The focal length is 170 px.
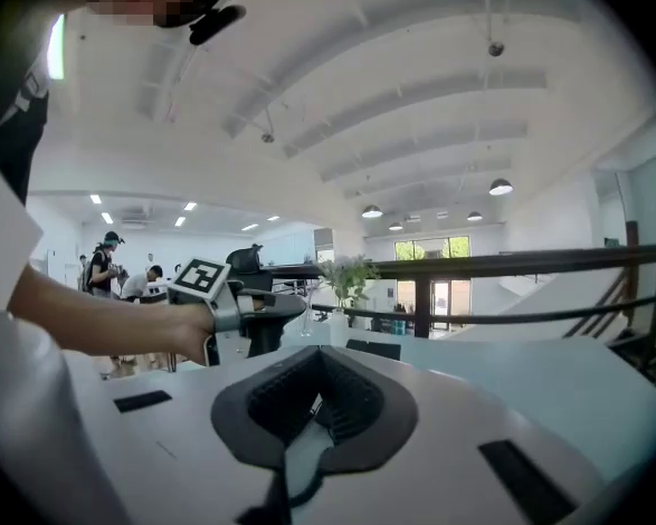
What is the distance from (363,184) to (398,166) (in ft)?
4.322

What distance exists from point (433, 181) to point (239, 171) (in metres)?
5.472

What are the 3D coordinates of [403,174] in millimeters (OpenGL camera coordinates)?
(2298, 2644, -4505)

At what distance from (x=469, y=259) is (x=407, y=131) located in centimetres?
402.9

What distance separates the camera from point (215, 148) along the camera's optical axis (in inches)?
99.26

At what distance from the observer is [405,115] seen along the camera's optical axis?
8.320ft

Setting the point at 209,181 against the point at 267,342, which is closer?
the point at 267,342

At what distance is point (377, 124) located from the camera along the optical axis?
2.879m

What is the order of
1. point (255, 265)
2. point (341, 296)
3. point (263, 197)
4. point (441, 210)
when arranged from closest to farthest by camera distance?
point (341, 296) → point (255, 265) → point (263, 197) → point (441, 210)

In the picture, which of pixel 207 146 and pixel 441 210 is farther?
pixel 441 210

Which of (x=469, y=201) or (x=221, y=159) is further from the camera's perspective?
(x=469, y=201)

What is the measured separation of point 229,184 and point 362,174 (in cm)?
365.1

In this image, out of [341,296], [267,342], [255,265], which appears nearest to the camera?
[267,342]

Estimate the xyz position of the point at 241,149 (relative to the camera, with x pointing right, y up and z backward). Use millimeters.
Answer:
(-1830, 2436, -2957)

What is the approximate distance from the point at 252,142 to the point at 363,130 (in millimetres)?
2428

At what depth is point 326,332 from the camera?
64.3cm

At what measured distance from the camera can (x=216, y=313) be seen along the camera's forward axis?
0.158 m

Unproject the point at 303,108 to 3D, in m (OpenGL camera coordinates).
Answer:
(-0.438, 2.832, -2.438)

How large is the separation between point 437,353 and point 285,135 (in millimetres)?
4301

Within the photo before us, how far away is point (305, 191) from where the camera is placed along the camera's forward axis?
15.157ft

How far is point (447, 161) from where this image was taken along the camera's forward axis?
3595 millimetres

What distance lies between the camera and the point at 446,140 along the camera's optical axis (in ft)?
9.651

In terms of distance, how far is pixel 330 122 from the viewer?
2.898 m
